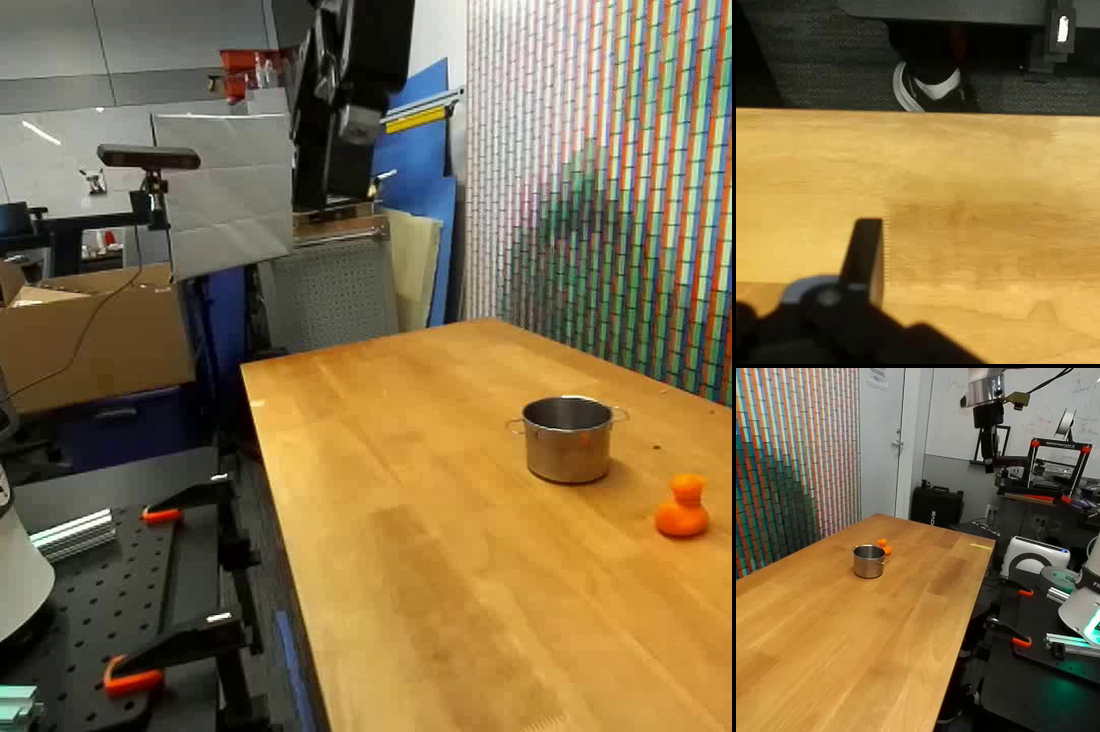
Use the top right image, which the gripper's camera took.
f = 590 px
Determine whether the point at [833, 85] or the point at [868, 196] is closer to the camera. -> The point at [868, 196].
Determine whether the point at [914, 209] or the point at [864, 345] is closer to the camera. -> The point at [864, 345].
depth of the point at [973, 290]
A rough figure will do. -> 50 cm.
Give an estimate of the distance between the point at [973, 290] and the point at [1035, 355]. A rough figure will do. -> 8 cm.
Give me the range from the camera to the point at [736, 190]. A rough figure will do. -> 51 cm.
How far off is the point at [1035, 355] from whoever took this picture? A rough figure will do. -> 50 cm.
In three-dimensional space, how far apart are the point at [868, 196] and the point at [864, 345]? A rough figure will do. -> 41 cm.
